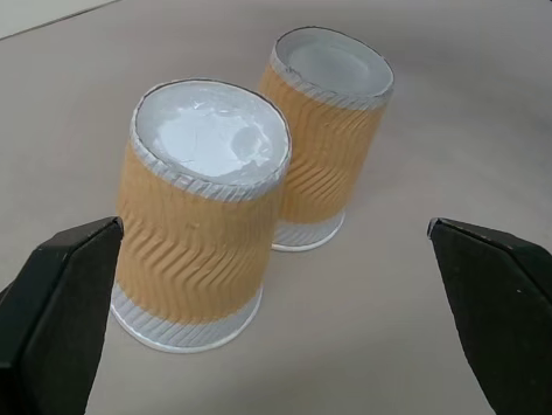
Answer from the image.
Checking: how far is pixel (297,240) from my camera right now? That's 226mm.
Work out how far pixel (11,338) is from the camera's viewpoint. About 58mm from the camera.
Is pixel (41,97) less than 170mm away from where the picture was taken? nope
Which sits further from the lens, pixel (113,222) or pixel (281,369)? The more distant is pixel (281,369).
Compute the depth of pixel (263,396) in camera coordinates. Depth: 178mm.
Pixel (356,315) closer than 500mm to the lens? yep
